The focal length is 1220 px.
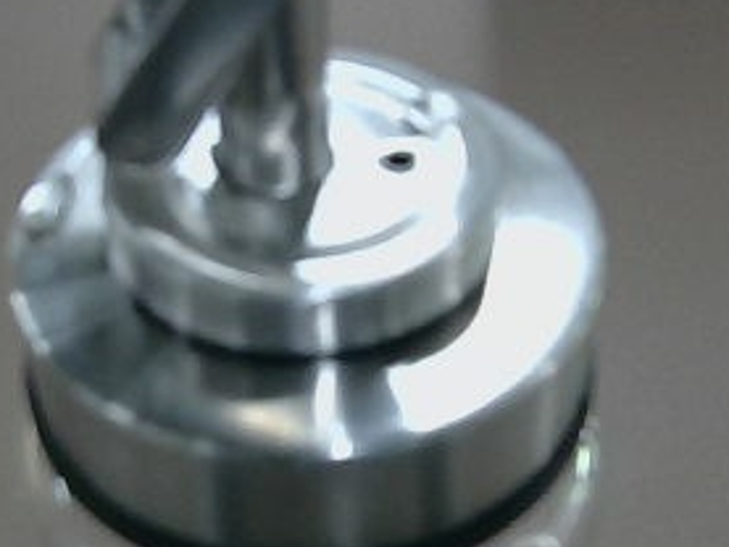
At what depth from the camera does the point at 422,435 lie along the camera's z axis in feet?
0.31

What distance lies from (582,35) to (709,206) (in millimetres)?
96

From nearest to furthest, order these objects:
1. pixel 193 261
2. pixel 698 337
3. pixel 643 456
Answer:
pixel 193 261 → pixel 643 456 → pixel 698 337

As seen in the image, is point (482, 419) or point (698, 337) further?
point (698, 337)

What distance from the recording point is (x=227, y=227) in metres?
0.10

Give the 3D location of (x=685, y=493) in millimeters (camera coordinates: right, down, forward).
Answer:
(77, 53, 292)

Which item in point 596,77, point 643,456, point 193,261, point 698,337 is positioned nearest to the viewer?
point 193,261

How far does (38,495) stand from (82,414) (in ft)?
0.66

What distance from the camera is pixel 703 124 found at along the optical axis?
404 millimetres

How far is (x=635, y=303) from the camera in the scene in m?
0.34

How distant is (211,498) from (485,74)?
0.34 metres

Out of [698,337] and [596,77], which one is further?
[596,77]

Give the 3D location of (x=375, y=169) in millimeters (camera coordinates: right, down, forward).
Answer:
(1, -8, 100)

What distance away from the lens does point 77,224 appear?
0.335 feet

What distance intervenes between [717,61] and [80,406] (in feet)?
1.23

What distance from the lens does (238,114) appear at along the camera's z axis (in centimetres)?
9.3

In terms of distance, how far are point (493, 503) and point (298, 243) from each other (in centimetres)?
2.9

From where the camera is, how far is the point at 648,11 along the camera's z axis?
454 millimetres

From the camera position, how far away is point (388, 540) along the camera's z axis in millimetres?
99

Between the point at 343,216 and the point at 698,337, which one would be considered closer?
the point at 343,216

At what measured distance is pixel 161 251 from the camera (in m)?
0.10

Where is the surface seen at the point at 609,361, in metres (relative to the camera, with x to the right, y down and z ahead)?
(0.064, 0.023, 0.323)
